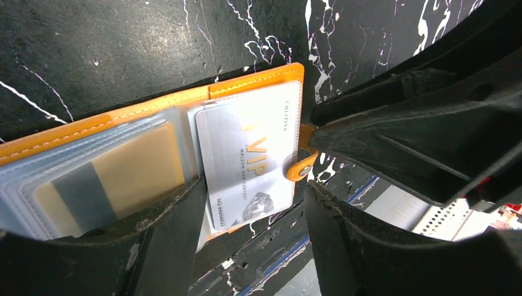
- fingertip-to-silver VIP credit card seen at <248, 127> distance: 3 cm
